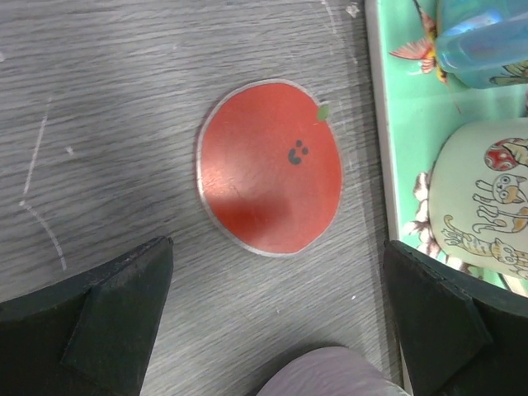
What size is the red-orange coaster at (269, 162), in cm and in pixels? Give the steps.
Actual size ≈ 8.5 cm
Edge pixels: (269, 80), (269, 255)
Size in pixels = 255 − 80 = 175 px
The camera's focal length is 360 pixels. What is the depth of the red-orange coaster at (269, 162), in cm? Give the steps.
Distance = focal length × actual size / size in pixels = 360 × 8.5 / 175 = 17.5 cm
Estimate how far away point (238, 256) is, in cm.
17.1
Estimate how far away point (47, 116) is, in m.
0.124
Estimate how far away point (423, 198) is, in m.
0.233
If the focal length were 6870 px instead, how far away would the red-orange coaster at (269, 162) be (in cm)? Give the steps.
Distance = focal length × actual size / size in pixels = 6870 × 8.5 / 175 = 333.7 cm
